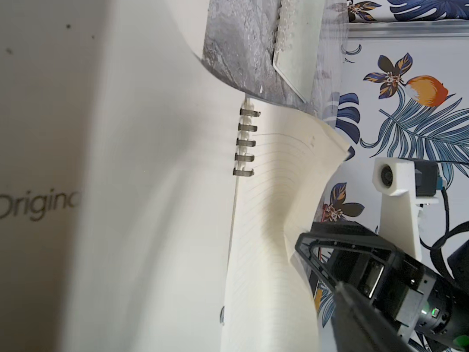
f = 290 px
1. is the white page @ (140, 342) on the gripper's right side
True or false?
False.
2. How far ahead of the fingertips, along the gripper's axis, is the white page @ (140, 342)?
1.7 cm.
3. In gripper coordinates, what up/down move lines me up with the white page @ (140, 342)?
4.9 cm down.
